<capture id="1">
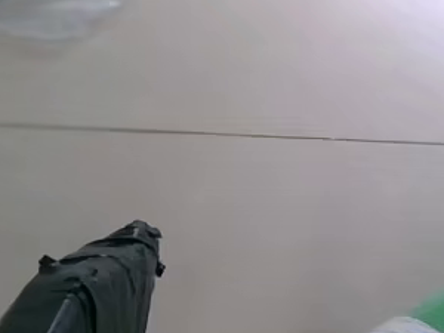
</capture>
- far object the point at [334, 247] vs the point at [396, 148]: The point at [396, 148].
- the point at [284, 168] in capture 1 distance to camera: 25 centimetres.
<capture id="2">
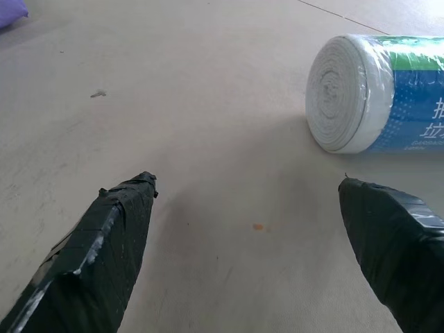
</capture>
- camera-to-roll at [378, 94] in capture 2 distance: 11 centimetres.
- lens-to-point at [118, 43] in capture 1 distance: 36 centimetres.
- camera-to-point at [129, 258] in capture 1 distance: 9 centimetres.
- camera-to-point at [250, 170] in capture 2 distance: 13 centimetres.
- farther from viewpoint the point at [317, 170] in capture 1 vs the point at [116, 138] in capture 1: The point at [116, 138] in capture 1.
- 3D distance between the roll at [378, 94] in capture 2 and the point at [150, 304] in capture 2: 12 centimetres.
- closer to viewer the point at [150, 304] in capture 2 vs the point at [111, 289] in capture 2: The point at [111, 289] in capture 2.
